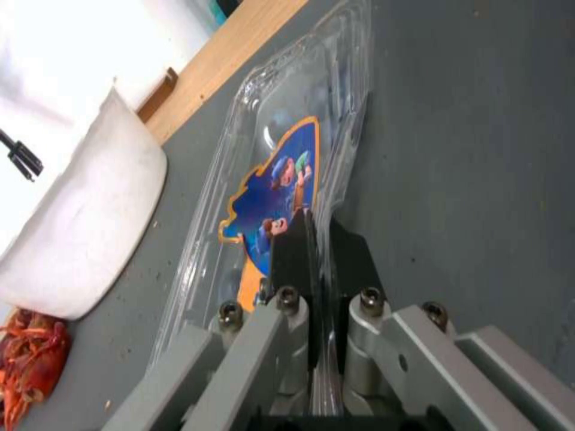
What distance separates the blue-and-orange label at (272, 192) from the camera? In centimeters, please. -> 17.0 cm
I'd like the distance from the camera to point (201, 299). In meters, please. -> 0.192 m
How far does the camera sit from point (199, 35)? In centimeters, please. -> 67.3 cm
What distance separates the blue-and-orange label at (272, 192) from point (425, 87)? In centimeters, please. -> 9.2 cm
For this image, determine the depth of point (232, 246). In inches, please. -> 7.6 in
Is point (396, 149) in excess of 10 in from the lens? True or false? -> false
